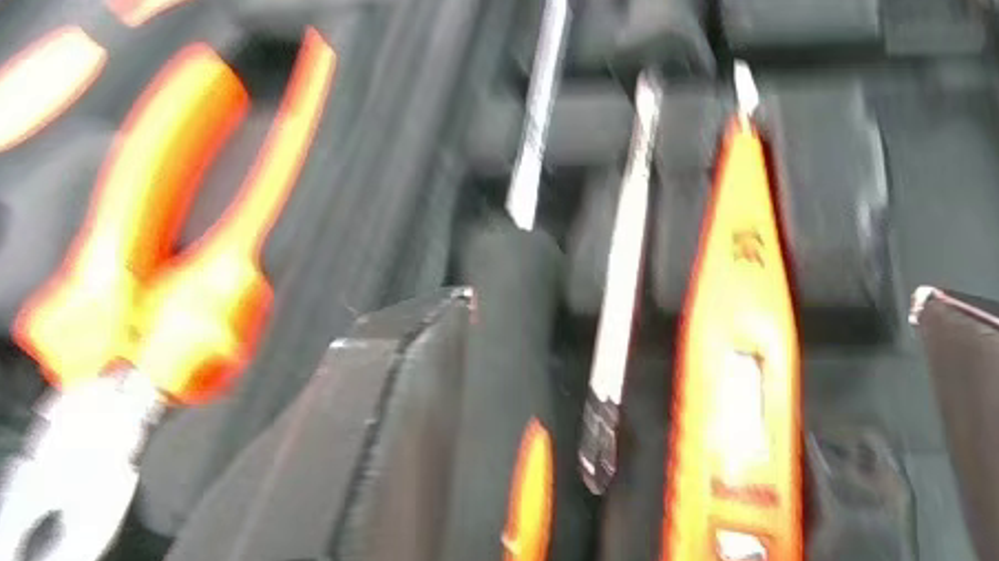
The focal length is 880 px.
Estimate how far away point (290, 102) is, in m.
0.204
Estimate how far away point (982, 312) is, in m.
0.124
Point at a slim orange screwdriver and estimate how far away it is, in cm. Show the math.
Location: (730, 451)
Endpoints: (672, 415), (801, 415)
Apparent span = 801 - 672 = 129 px
Real span ≈ 1.8 cm
Depth = focal length · real span / apparent span = 880 · 1.8 / 129 = 12.3 cm
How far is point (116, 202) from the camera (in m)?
0.177
